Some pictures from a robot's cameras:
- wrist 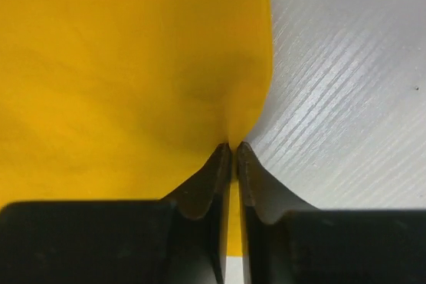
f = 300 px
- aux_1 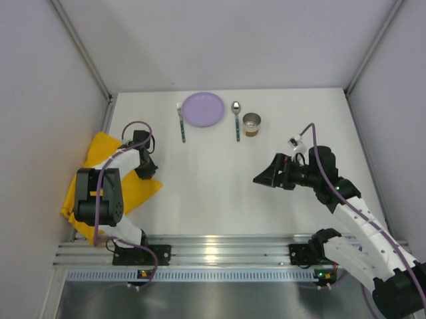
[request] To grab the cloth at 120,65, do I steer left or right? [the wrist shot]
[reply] left
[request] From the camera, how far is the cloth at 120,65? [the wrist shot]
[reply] 12.7 cm
